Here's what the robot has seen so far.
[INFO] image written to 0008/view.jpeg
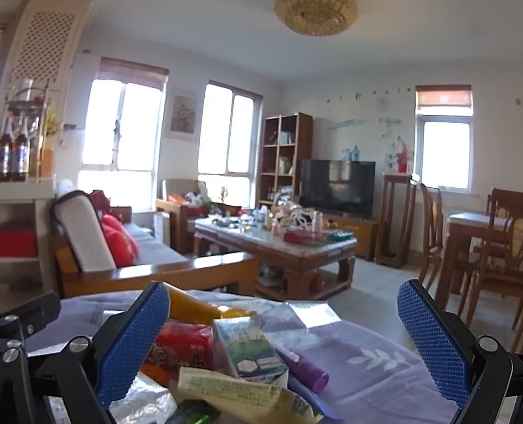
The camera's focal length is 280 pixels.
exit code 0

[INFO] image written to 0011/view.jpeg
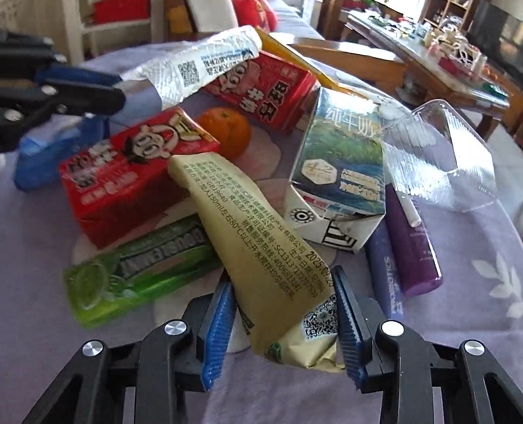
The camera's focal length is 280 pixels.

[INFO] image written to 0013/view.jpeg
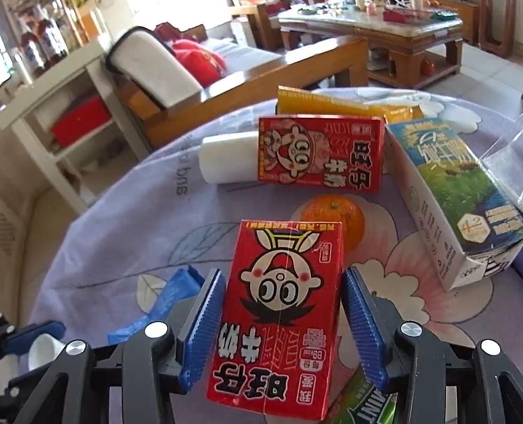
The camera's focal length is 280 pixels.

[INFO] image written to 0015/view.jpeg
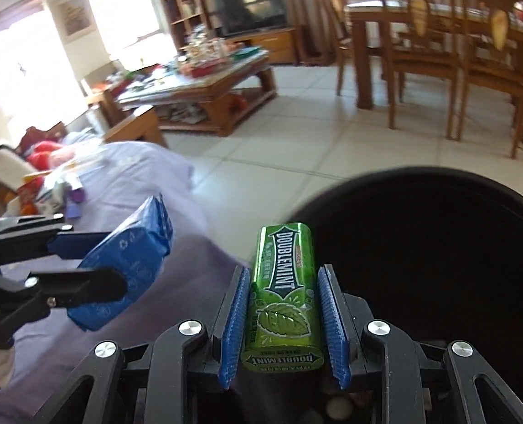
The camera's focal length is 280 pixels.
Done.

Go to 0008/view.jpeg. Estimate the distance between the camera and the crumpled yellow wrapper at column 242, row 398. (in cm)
approx. 17.2 centimeters
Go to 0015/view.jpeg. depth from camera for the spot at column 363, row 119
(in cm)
approx. 176.8 centimeters
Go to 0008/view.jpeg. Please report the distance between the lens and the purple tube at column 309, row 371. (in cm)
approx. 24.3 centimeters
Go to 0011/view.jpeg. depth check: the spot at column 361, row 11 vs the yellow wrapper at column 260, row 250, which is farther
the spot at column 361, row 11
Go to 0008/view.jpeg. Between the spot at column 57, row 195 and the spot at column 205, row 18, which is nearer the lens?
the spot at column 57, row 195
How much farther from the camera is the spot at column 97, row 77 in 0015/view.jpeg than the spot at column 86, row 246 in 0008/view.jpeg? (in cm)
213.2 centimeters
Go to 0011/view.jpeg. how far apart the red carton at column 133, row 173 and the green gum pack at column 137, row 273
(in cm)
approx. 5.0 centimeters
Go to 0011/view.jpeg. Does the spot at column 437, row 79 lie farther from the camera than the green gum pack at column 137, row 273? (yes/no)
yes
